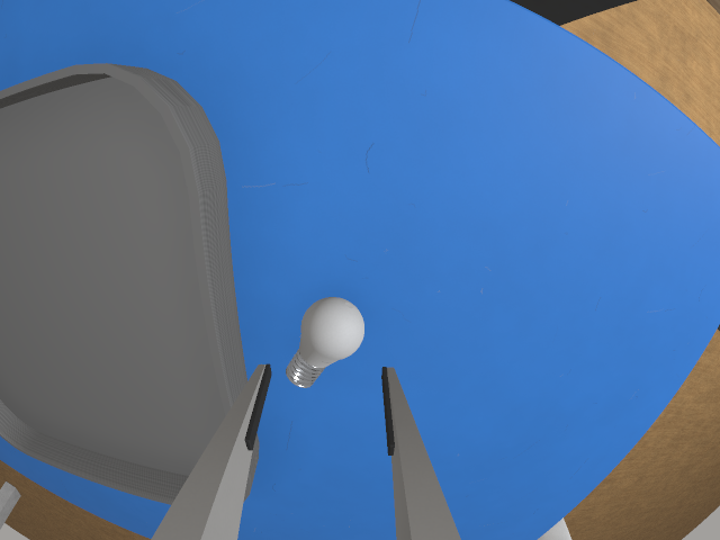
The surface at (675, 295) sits 18.9 centimeters from the camera.
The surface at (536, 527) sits 30.4 centimeters from the camera.
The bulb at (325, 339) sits 16.2 centimeters from the camera.
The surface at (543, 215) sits 16.9 centimeters from the camera.
